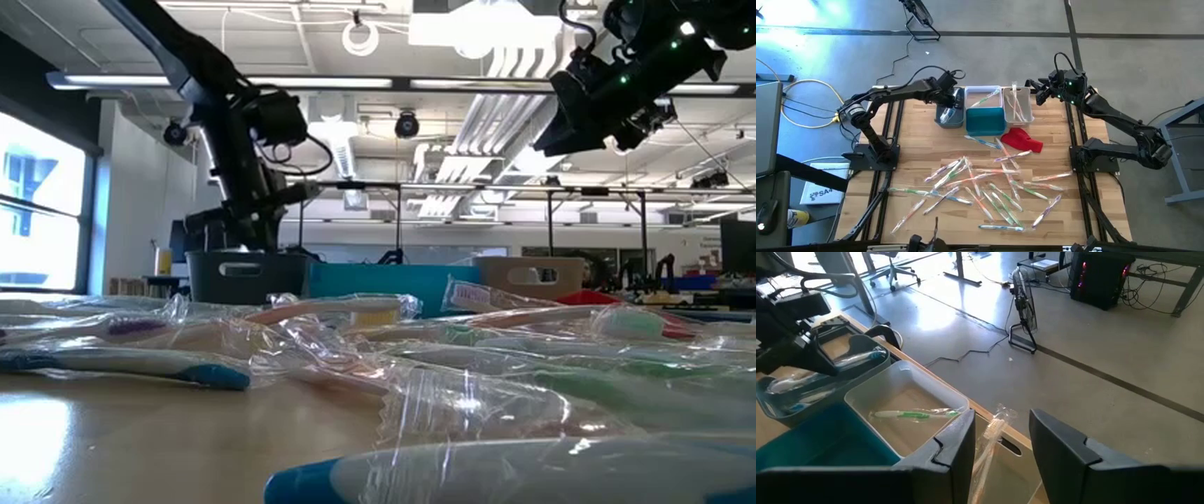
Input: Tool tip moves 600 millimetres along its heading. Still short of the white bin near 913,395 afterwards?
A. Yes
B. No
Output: B
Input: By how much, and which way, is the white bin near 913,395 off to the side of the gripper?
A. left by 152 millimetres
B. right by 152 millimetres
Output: A
